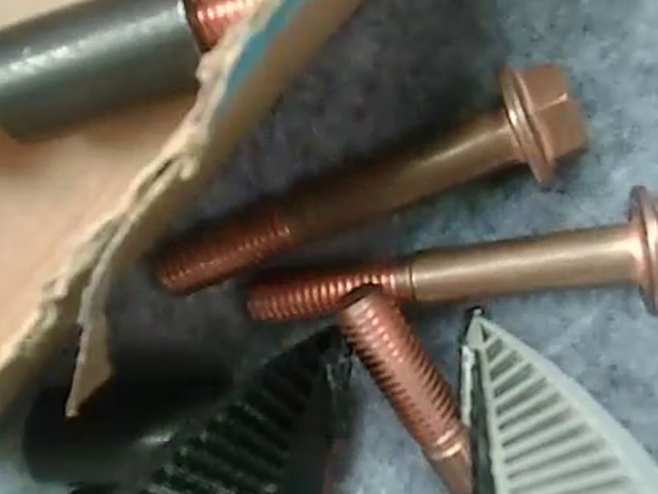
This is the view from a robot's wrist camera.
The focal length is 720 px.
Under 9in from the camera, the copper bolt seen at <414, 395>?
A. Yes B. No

A

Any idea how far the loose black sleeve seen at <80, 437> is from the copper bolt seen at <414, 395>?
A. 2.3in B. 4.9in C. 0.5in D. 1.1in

A

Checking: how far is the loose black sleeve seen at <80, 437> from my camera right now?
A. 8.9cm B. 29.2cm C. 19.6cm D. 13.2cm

D

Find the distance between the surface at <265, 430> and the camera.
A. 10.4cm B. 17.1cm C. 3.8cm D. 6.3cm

A

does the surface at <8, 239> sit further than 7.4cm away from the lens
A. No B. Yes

B

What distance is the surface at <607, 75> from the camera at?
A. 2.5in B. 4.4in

B

